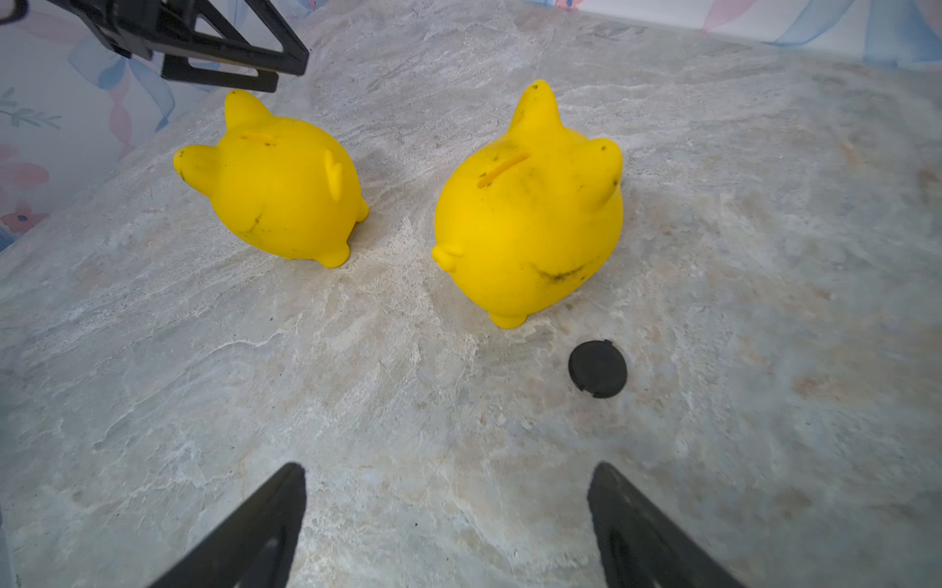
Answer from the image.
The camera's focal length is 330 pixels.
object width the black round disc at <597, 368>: 36 millimetres
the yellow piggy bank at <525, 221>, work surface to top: 109 millimetres
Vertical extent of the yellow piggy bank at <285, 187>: 107 millimetres
